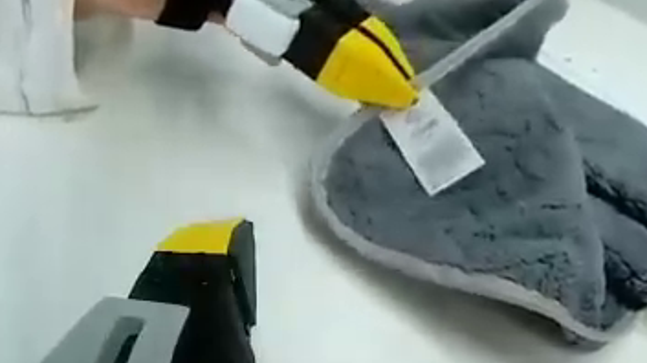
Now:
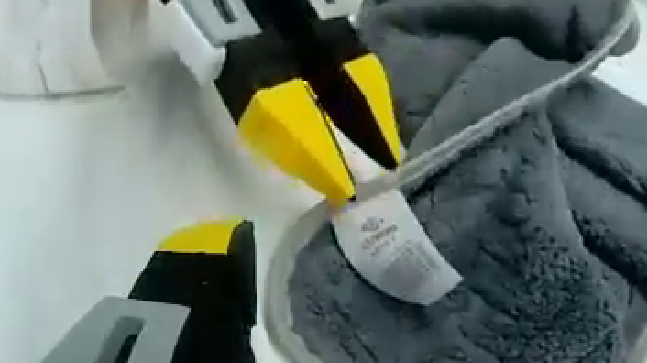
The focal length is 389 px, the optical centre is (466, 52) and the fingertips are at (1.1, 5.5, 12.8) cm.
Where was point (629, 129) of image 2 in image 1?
[600, 132]
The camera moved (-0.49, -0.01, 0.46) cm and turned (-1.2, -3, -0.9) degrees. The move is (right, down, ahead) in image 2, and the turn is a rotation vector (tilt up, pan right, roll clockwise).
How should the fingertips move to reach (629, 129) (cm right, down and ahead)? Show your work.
Match in image 1: (600, 132)
Lens distortion: too large to triangulate
Depth by eye ≈ 24.1 cm
Right of the camera ≈ 11.0 cm
Down from the camera ≈ 5.1 cm
Offset = (right, down, depth) − fingertips = (11.0, 5.1, 24.1) − (1.1, 5.5, 12.8) = (9.9, -0.4, 11.3) cm
Between the fingers? no
